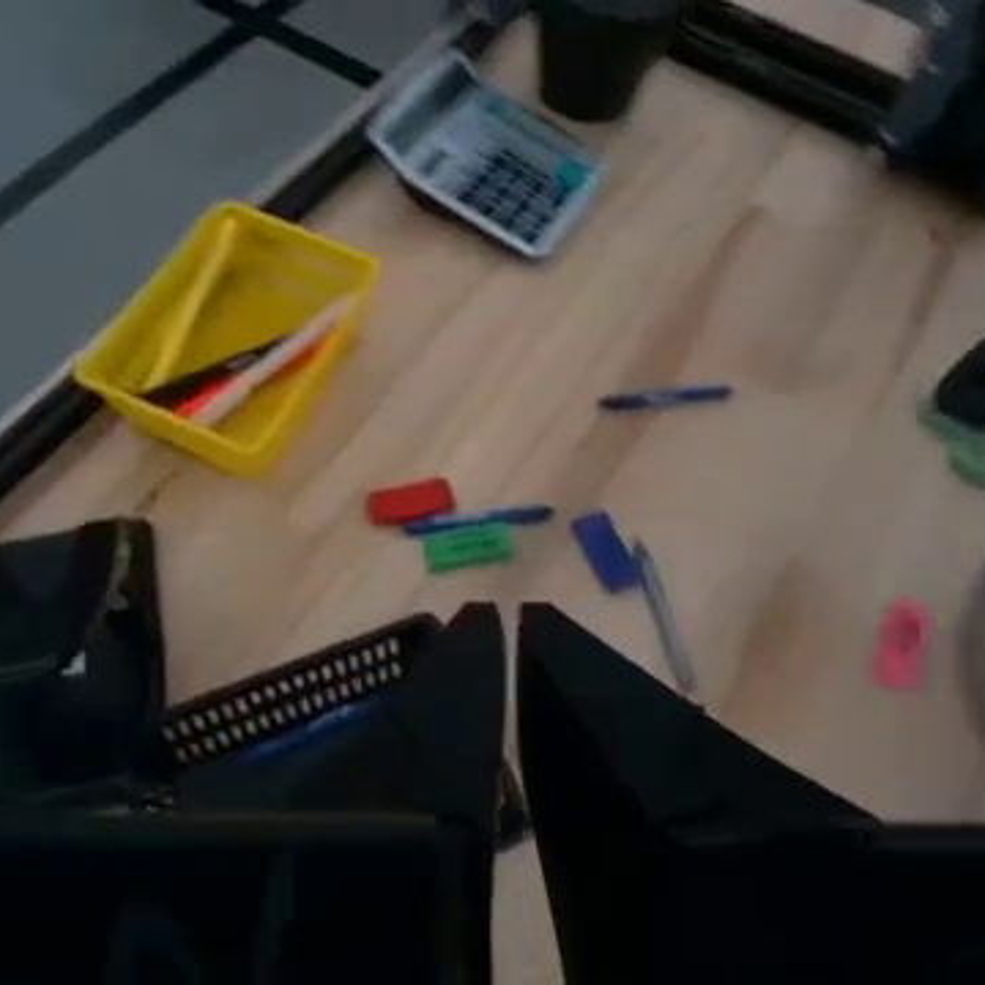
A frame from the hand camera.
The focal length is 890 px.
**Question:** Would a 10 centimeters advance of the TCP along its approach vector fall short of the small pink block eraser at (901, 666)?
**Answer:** yes

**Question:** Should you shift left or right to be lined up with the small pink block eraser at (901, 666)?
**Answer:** right

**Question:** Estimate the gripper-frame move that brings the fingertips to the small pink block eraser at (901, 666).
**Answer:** 24.0 centimeters right, 19.4 centimeters down, 32.5 centimeters forward

